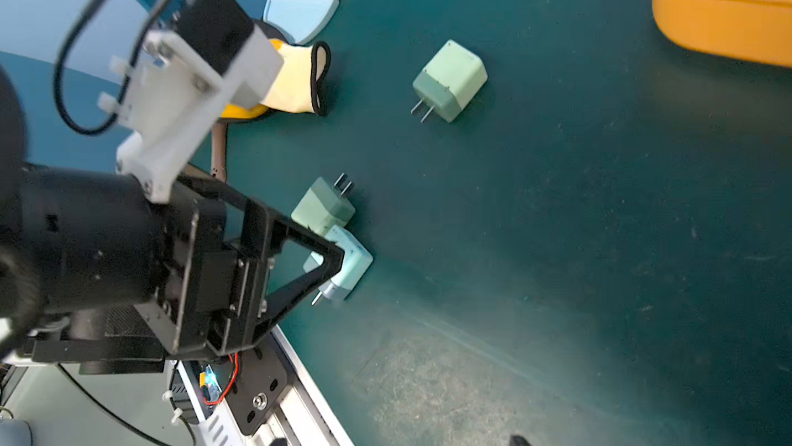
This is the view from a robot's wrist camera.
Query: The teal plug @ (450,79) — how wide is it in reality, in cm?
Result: around 4.5 centimeters
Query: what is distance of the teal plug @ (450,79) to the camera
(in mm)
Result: around 292 millimeters
